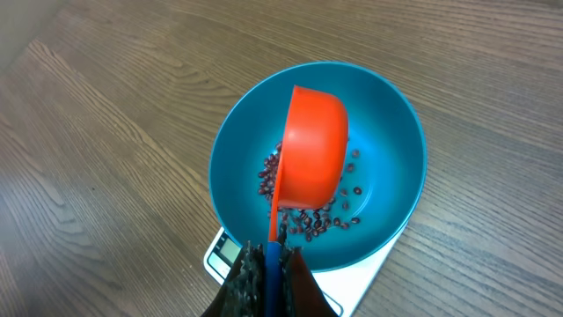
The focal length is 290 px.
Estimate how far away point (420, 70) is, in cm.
31.9
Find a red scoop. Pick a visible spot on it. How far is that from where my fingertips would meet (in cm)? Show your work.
Where the fingertips would meet: at (278, 262), depth ≈ 9.5 cm
Red scoop: at (312, 158), depth ≈ 12.7 cm
Ahead = object depth − fingertip depth = 12.7 − 9.5 = 3.2 cm
Right of the fingertips ≈ 1.5 cm
Down from the fingertips ≈ -3.4 cm
Distance = √(ahead² + right² + down²) = √(3.2² + 1.5² + (-3.4)²) = 4.9 cm
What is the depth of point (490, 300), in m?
0.23
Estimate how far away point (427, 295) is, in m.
0.24
